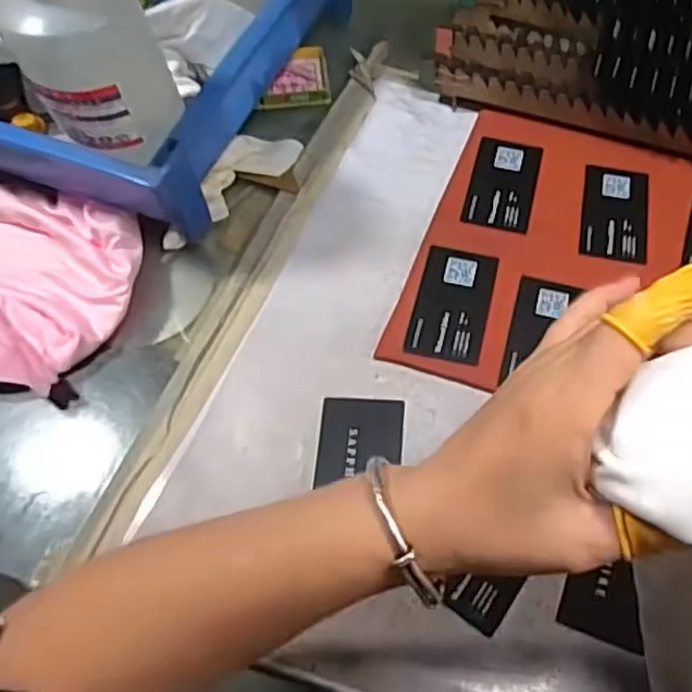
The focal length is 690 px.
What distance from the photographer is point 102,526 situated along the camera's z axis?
431 millimetres

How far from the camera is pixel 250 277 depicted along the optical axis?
1.637 ft

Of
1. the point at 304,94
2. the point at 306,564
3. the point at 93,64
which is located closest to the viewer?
the point at 306,564

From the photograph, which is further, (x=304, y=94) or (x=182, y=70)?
(x=304, y=94)

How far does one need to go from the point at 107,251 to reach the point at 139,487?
0.161m

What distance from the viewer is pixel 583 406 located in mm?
213

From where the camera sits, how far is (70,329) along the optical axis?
481 mm

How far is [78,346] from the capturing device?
475 millimetres

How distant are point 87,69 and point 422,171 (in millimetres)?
234

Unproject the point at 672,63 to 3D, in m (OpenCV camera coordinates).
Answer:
(0.241, -0.209, 0.459)

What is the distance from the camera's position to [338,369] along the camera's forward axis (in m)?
0.458

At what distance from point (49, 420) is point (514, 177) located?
35.1cm

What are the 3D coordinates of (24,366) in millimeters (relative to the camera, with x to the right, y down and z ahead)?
(-187, 9, 468)

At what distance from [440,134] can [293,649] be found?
0.380 m

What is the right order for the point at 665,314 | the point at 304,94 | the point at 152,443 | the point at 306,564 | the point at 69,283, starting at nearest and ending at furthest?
the point at 665,314 < the point at 306,564 < the point at 152,443 < the point at 69,283 < the point at 304,94

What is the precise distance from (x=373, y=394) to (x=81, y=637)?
0.214 metres

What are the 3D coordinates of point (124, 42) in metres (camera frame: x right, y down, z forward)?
(-0.121, -0.174, 0.412)

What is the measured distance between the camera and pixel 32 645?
0.960 ft

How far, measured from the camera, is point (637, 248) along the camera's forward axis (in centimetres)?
47.1

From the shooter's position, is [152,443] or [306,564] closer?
[306,564]

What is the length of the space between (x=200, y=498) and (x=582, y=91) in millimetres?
388

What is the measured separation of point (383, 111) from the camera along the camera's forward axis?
0.562 meters
